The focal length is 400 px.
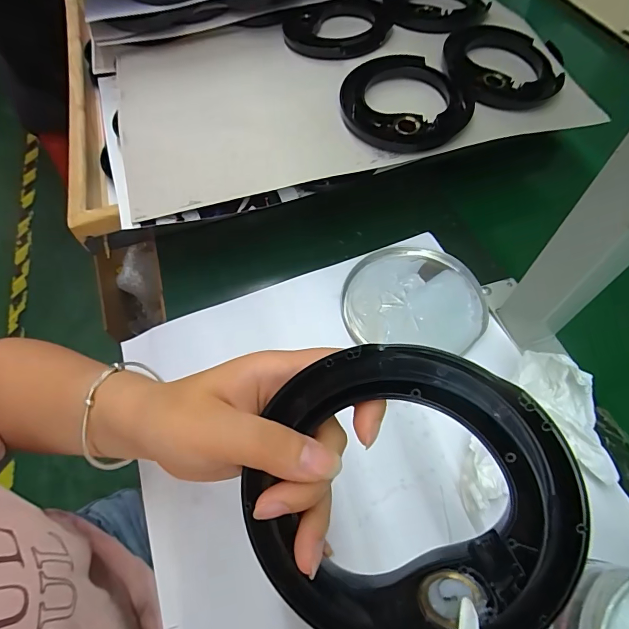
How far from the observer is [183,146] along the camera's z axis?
0.406 metres

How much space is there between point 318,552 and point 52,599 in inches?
5.54

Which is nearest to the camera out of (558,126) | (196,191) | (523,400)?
(523,400)

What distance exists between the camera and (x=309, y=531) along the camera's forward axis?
16.7 centimetres

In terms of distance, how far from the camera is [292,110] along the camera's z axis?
16.76 inches

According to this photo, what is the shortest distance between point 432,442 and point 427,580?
0.524 ft

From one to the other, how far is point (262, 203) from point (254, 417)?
26.8cm

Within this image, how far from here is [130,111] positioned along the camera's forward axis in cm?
44.1

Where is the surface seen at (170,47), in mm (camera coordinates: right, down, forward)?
(-185, -343, 513)

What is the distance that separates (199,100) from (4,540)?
42.5cm

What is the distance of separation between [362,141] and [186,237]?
216 mm

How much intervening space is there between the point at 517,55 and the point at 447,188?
15.5 cm

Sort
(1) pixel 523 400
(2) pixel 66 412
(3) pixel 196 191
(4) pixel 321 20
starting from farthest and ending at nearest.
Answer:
(4) pixel 321 20 → (3) pixel 196 191 → (2) pixel 66 412 → (1) pixel 523 400

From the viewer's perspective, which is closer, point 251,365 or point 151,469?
point 251,365

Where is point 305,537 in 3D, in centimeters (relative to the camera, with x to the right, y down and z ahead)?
(-0.4, 9.3, 16.5)

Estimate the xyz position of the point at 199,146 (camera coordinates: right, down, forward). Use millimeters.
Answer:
(-116, -170, 403)

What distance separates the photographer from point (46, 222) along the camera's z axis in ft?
5.061

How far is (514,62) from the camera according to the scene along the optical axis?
44.3 centimetres

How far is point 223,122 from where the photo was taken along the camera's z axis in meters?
0.412

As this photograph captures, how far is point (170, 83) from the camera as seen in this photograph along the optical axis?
1.538ft

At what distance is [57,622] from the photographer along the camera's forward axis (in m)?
0.195

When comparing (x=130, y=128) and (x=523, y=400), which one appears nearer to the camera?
(x=523, y=400)
